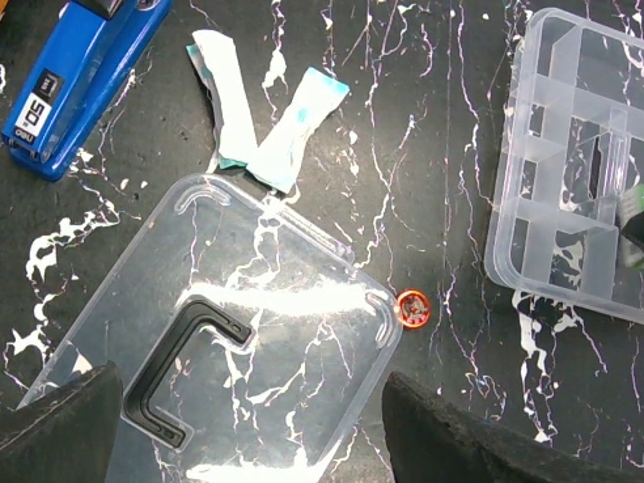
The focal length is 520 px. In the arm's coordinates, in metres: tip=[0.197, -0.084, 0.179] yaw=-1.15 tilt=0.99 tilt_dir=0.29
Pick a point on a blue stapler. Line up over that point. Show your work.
Blue stapler: pixel (100, 38)
Where the gripper would land: (199, 378)
Gap right in the picture ≈ -0.061 m
Gap up in the picture ≈ 0.182 m
Picture right, in the arm's axes = (cos(yaw), sin(yaw)) = (cos(-1.15), sin(-1.15)) = (0.408, -0.913)
Picture up, in the arm's axes = (-sin(yaw), cos(yaw)) = (0.913, 0.408)
Move = gap right × picture right + gap up × picture up = -0.061 × (0.408, -0.913) + 0.182 × (0.913, 0.408) = (0.141, 0.130) m
Goal = tip + move = (0.197, -0.084) + (0.141, 0.130) = (0.338, 0.046) m
Distance to move = √(0.141² + 0.130²) = 0.192 m
Lined up before moving (within 0.02 m)? 0.192 ≥ 0.02, so no
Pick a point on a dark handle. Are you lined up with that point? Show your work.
Dark handle: pixel (199, 313)
Where the gripper would land: (199, 378)
Gap right in the picture ≈ -0.002 m
Gap up in the picture ≈ 0.037 m
Picture right, in the arm's axes = (cos(yaw), sin(yaw)) = (cos(-1.15), sin(-1.15)) = (0.408, -0.913)
Picture up, in the arm's axes = (-sin(yaw), cos(yaw)) = (0.913, 0.408)
Move = gap right × picture right + gap up × picture up = -0.002 × (0.408, -0.913) + 0.037 × (0.913, 0.408) = (0.033, 0.017) m
Goal = tip + move = (0.197, -0.084) + (0.033, 0.017) = (0.230, -0.067) m
Distance to move = √(0.033² + 0.017²) = 0.037 m
Lined up (within 0.02 m)? 0.037 ≥ 0.02, so no
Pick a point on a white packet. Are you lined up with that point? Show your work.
White packet: pixel (274, 164)
Where the gripper would land: (199, 378)
Gap right in the picture ≈ 0.044 m
Gap up in the picture ≈ 0.135 m
Picture right, in the arm's axes = (cos(yaw), sin(yaw)) = (cos(-1.15), sin(-1.15)) = (0.408, -0.913)
Picture up, in the arm's axes = (-sin(yaw), cos(yaw)) = (0.913, 0.408)
Move = gap right × picture right + gap up × picture up = 0.044 × (0.408, -0.913) + 0.135 × (0.913, 0.408) = (0.141, 0.015) m
Goal = tip + move = (0.197, -0.084) + (0.141, 0.015) = (0.338, -0.069) m
Distance to move = √(0.141² + 0.015²) = 0.142 m
Lined up (within 0.02 m)? 0.142 ≥ 0.02, so no
